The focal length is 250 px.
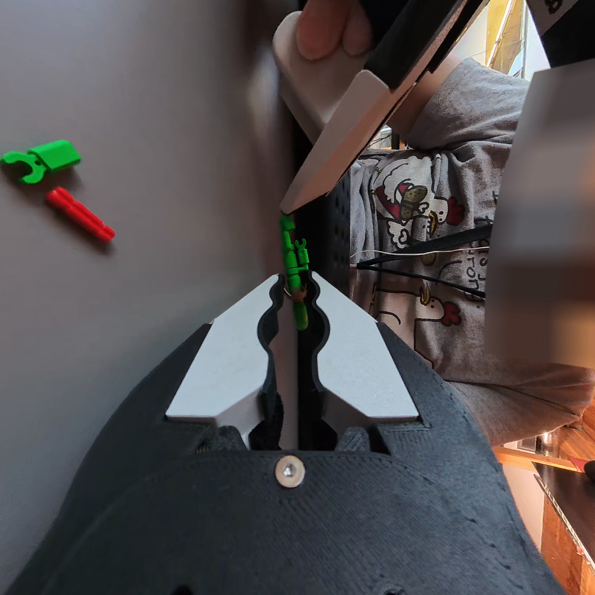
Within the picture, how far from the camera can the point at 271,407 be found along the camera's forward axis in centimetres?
7.8

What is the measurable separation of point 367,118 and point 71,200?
0.344 feet

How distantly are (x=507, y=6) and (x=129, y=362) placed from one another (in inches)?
278.96

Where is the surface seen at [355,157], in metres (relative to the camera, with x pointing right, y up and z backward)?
(0.030, 0.072, -0.128)

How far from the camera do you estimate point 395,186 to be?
33.1 cm

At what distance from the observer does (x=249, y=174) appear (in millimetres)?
135

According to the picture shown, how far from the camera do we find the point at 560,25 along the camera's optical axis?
4.66 inches

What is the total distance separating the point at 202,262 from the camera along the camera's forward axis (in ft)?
0.350

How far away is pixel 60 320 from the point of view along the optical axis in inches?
2.54

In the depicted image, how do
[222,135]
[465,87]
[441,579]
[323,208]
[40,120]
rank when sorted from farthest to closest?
[465,87], [323,208], [222,135], [40,120], [441,579]

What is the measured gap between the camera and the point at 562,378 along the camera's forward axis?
0.984 feet

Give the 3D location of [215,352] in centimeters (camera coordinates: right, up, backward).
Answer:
(-2.7, -1.8, -8.3)

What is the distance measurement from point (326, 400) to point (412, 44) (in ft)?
0.403

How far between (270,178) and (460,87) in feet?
1.080

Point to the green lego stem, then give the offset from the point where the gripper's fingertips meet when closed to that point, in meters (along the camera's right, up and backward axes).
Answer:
(293, 257), offset (-0.002, 0.008, 0.015)

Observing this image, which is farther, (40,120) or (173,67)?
(173,67)

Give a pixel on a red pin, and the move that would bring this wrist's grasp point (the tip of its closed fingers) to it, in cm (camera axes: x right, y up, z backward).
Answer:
[80, 214], offset (-5.5, 0.7, 8.8)

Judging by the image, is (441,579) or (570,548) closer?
(441,579)

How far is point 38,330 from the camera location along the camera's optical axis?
0.060m
